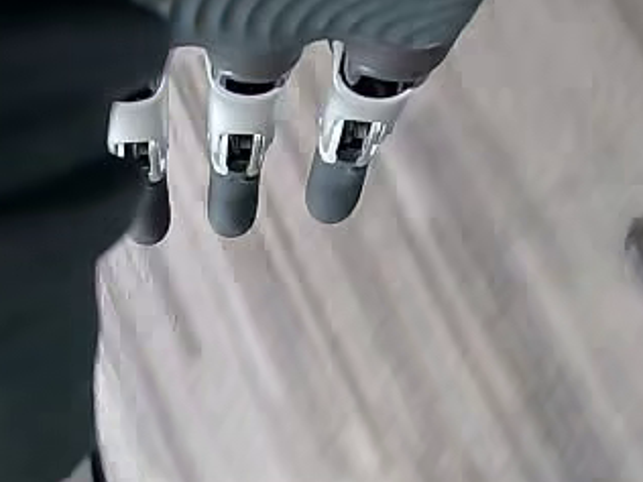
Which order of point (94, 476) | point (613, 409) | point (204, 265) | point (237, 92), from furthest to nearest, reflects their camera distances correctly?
1. point (204, 265)
2. point (613, 409)
3. point (237, 92)
4. point (94, 476)

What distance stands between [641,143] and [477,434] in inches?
10.92

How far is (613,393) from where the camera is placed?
560mm

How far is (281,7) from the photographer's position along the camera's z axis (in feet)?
0.279

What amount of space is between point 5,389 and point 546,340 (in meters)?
0.569

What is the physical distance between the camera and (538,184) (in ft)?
1.900

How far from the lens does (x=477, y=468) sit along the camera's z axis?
0.592 metres

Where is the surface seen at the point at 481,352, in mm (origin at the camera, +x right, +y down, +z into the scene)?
(140, 102, 592)

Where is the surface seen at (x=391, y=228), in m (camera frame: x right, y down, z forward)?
(0.065, -0.011, 0.618)

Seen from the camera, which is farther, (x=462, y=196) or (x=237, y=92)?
(x=462, y=196)

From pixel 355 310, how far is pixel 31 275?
58.0cm

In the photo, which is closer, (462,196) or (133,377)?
(462,196)

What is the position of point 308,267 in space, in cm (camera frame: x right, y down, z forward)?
(-1.4, 2.8, 64.5)

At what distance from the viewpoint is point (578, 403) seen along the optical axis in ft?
1.864

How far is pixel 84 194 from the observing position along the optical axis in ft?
0.198

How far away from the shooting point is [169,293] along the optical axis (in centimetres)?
69.9

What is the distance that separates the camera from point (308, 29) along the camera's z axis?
9.3cm

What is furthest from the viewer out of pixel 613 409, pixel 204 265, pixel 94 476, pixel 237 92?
pixel 204 265

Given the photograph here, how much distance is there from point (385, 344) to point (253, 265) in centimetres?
16.0

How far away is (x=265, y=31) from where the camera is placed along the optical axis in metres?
0.089

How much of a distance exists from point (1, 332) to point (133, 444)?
0.733m

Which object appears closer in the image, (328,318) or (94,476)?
(94,476)

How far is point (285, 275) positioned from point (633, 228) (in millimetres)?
300
